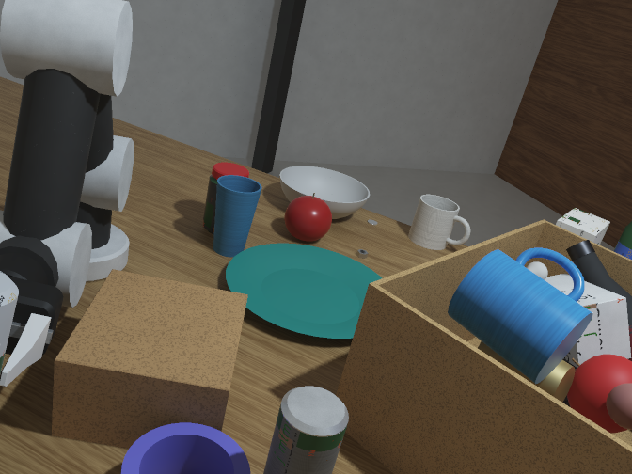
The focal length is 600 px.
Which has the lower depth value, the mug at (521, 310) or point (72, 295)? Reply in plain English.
Of the mug at (521, 310) and point (72, 295), the one in front from the camera's view is the mug at (521, 310).
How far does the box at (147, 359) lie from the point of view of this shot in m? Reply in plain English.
The box at (147, 359) has a depth from the camera of 0.532 m.
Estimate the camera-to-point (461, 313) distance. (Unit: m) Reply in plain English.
Seen from the camera, point (461, 313) lies at a depth of 0.590 m.
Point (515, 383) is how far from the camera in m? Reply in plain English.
Point (515, 383) is at a depth of 0.487 m.
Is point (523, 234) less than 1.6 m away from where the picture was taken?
Yep.
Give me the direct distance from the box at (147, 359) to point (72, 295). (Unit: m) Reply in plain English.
Measured in 3D, the distance from the box at (147, 359) to point (72, 295) is 0.174 m.
